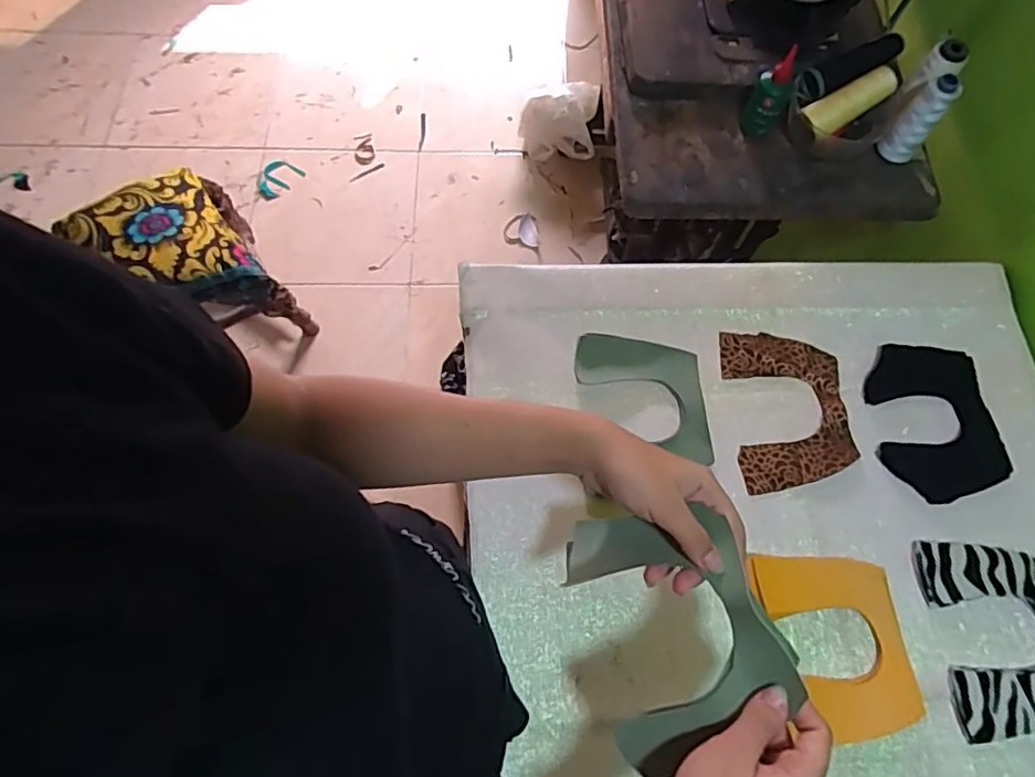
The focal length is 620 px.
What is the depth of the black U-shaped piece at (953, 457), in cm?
62.8
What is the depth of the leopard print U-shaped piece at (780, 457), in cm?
62.6
